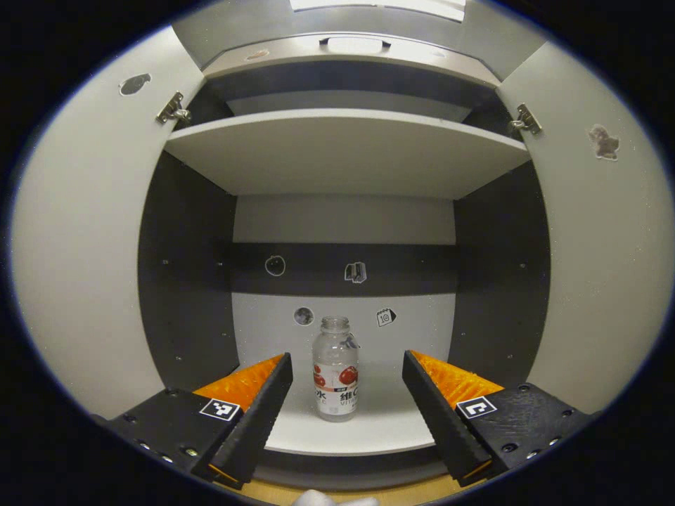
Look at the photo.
**Question:** Which is closest to the camera between pixel (454, 268) and pixel (458, 384)?
[a] pixel (454, 268)
[b] pixel (458, 384)
**Answer:** b

**Question:** I want to know how far pixel (458, 390) is from pixel (430, 237).
[a] 2119 mm
[b] 450 mm
[c] 207 mm
[d] 976 mm
**Answer:** b

**Question:** Compared with pixel (166, 261), is pixel (458, 390) farther from the camera?
[a] Yes
[b] No
**Answer:** b

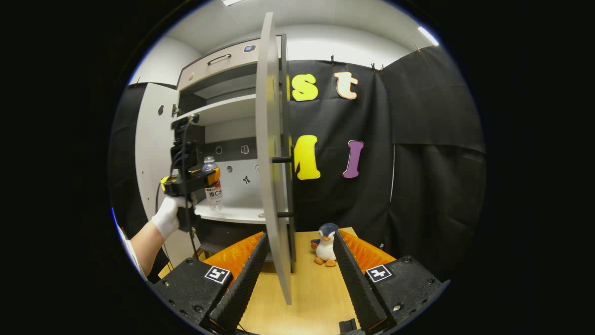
**Question:** Which is closest to the camera between pixel (317, 168) and pixel (211, 101)?
[a] pixel (317, 168)
[b] pixel (211, 101)
**Answer:** b

**Question:** I want to know how far pixel (317, 168) is from pixel (211, 101).
[a] 390 mm
[b] 850 mm
**Answer:** b

**Question:** Compared with pixel (285, 102), is pixel (396, 125) farther from the camera?
[a] Yes
[b] No
**Answer:** a

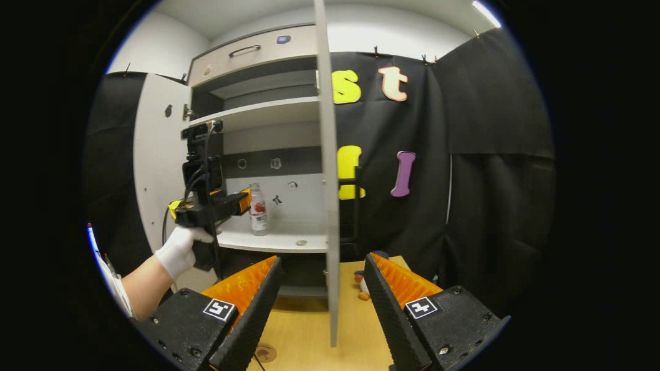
**Question:** Which is closest to the camera between pixel (373, 328) and pixel (259, 96)?
[a] pixel (373, 328)
[b] pixel (259, 96)
**Answer:** a

**Question:** I want to know how far pixel (373, 328) is from pixel (176, 284).
[a] 370 mm
[b] 703 mm
**Answer:** b

**Question:** Compared with pixel (176, 284), is pixel (302, 139) farther from the camera?
[a] No
[b] Yes
**Answer:** b

